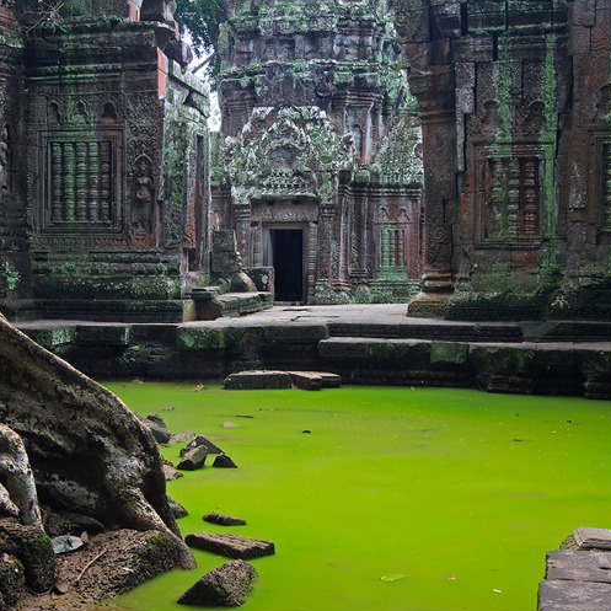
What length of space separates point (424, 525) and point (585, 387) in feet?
14.0

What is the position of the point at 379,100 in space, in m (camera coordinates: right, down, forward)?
(1.66, -4.63, 21.65)

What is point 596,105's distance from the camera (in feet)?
29.3

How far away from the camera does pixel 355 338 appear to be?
8.65 meters

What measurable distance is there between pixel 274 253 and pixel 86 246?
11.2m

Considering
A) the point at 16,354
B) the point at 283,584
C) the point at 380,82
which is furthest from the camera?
the point at 380,82

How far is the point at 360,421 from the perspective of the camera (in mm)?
6280

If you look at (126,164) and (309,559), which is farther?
(126,164)

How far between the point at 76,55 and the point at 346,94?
12421 mm

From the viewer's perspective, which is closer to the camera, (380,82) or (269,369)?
(269,369)

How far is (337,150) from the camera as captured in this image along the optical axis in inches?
741

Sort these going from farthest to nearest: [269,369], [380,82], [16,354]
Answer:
[380,82] > [269,369] > [16,354]

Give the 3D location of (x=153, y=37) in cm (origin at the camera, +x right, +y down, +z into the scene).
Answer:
(-148, -260, 923)

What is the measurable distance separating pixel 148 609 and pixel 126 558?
26 centimetres

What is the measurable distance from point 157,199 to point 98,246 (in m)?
0.80

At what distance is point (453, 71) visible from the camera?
983cm

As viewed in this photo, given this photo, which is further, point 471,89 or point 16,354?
point 471,89

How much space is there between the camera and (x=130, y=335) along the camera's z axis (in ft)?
28.4

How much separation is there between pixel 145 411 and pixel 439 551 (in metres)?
3.66

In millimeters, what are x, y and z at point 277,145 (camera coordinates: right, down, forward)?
(-567, -3194, 19109)

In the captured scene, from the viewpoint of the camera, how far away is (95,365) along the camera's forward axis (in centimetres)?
868

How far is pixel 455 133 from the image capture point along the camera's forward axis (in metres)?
9.94

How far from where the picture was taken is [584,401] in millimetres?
7408
